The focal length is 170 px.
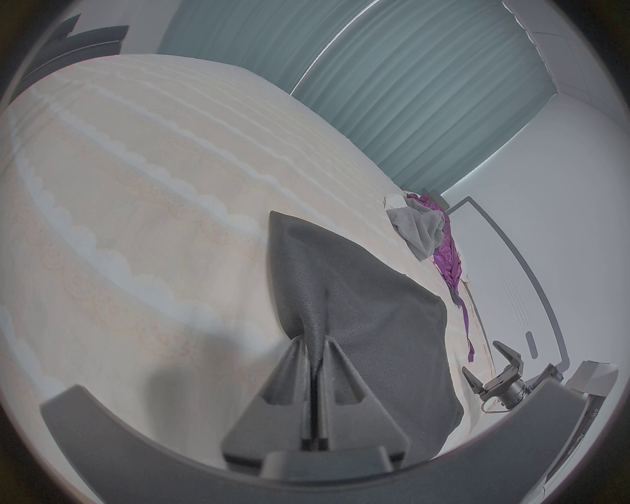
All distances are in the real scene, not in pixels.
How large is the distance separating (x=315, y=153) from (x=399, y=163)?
57.36 inches

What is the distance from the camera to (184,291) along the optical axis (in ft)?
0.26

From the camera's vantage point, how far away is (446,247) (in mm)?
532

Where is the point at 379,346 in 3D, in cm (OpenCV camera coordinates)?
(5.7, 8.3, 13.3)

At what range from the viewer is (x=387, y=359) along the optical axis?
132mm

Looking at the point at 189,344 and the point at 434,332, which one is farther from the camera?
the point at 434,332

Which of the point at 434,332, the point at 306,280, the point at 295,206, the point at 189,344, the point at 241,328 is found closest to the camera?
the point at 189,344

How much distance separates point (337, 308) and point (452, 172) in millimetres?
1998

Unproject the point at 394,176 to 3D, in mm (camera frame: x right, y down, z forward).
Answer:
(790, -746, 1493)

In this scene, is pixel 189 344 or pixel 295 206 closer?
pixel 189 344

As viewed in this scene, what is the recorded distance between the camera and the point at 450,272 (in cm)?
54.1

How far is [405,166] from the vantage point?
1.40 metres

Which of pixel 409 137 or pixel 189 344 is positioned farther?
pixel 409 137

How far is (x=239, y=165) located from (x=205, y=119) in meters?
0.11

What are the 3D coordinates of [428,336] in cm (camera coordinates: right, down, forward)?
(15.6, 11.5, 19.2)

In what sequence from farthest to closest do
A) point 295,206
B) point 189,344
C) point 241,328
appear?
point 295,206, point 241,328, point 189,344

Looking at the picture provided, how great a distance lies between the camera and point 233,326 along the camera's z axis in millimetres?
86

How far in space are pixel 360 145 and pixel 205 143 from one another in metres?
1.54

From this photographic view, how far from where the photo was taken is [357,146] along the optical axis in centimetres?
134.6

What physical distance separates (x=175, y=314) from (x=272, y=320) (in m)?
0.06

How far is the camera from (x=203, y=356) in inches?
2.71

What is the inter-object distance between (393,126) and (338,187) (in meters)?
1.42

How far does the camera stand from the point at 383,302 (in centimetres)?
16.8
